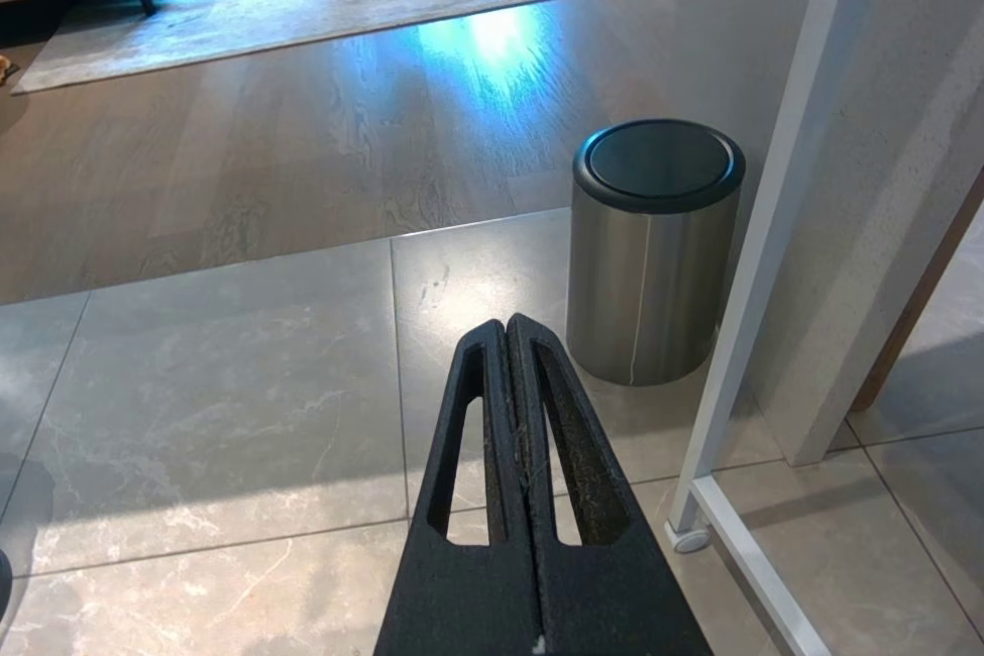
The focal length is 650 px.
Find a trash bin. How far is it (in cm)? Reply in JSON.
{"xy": [656, 165], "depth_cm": 79.0}
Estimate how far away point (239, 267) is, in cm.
121.2
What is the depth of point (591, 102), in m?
1.437
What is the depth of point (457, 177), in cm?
131.2
